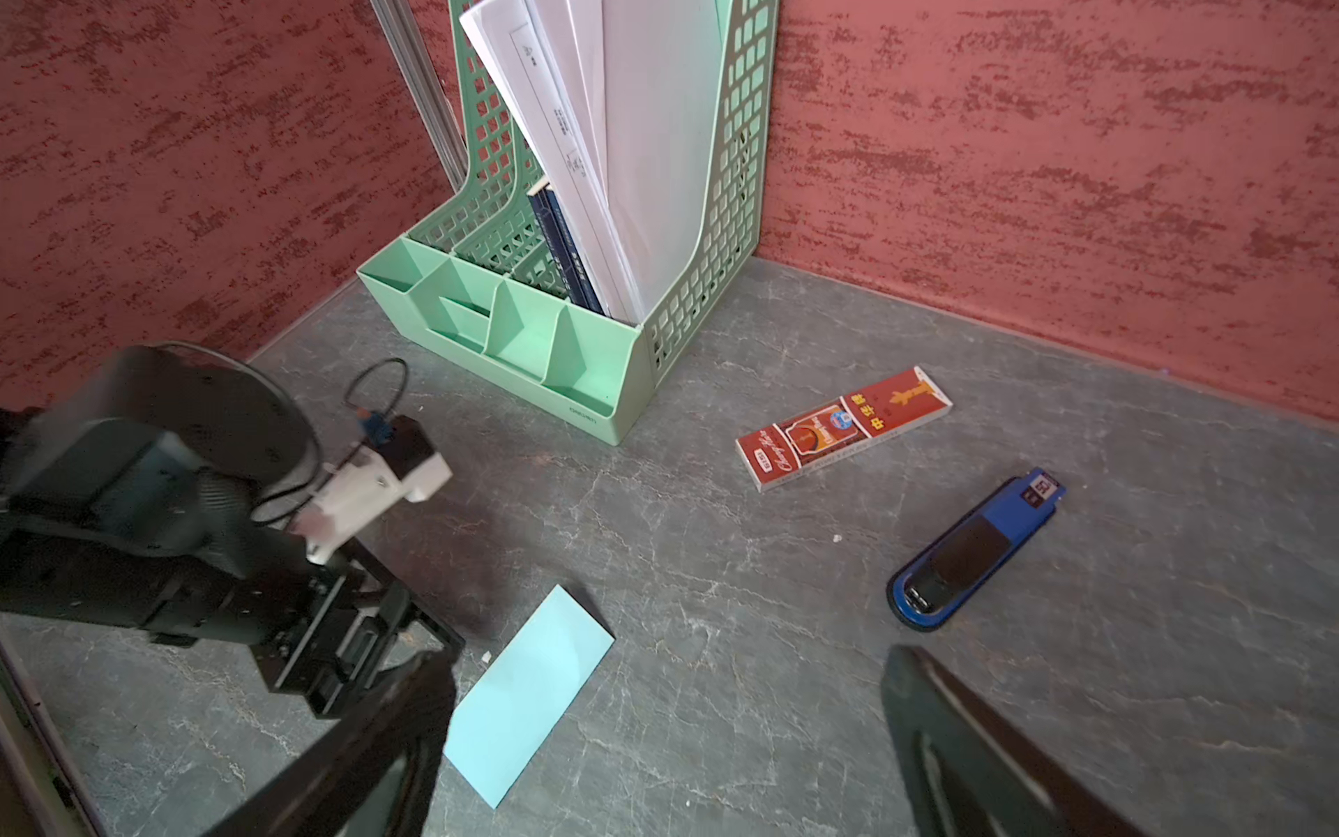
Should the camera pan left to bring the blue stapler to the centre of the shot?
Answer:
no
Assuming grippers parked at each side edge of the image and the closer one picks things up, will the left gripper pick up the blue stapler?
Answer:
no
